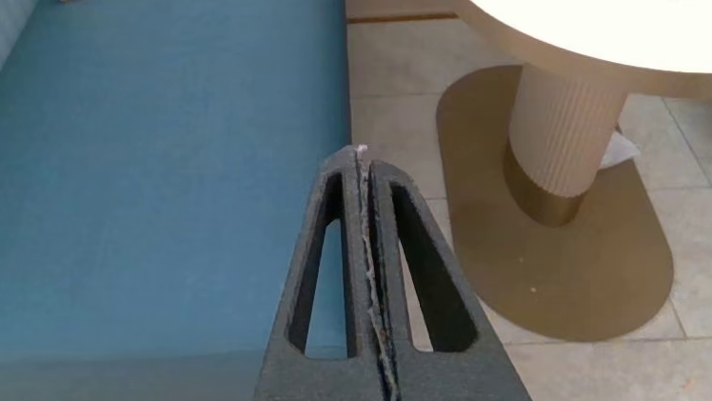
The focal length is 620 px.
Question: the point at (x=98, y=310) vs the point at (x=473, y=248), which is further away
Answer in a sentence.
Answer: Of the pair the point at (x=98, y=310) and the point at (x=473, y=248), the one farther out is the point at (x=473, y=248).

Question: the point at (x=257, y=330) vs the point at (x=443, y=160), which is further away
Answer in a sentence.
Answer: Of the pair the point at (x=257, y=330) and the point at (x=443, y=160), the one farther out is the point at (x=443, y=160).

Question: the point at (x=286, y=4) vs the point at (x=154, y=282), which is further away
Answer in a sentence.
Answer: Of the pair the point at (x=286, y=4) and the point at (x=154, y=282), the one farther out is the point at (x=286, y=4).

Question: Tell me the distance from the camera to the point at (x=140, y=330). Answer in a sentence.
Answer: The camera sees the point at (x=140, y=330) at a depth of 559 millimetres.

